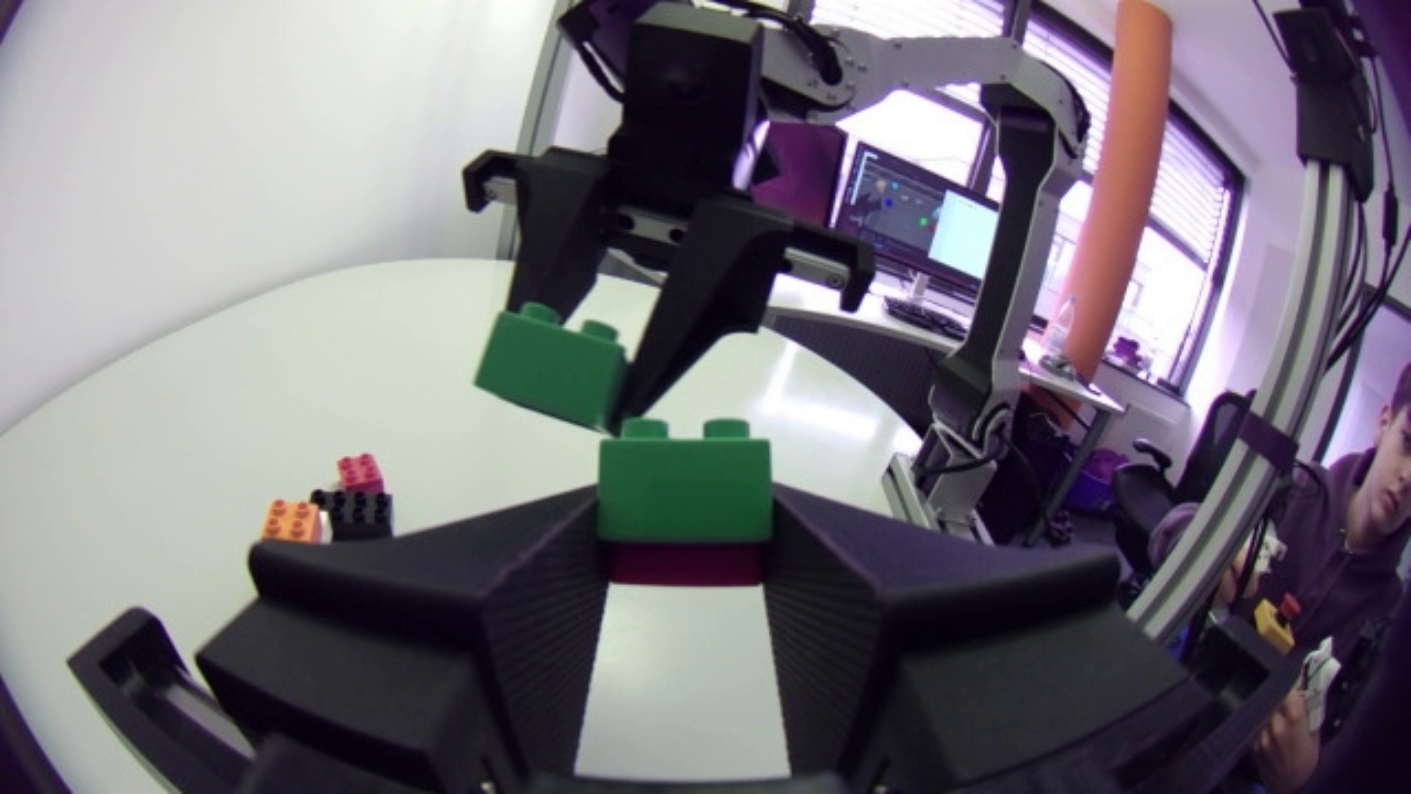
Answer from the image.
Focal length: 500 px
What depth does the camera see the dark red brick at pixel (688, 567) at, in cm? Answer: 9.4cm
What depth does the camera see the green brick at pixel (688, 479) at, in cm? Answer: 9.1cm
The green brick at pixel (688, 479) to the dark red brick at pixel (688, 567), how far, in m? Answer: 0.019m
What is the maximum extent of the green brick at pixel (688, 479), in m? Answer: 0.032m
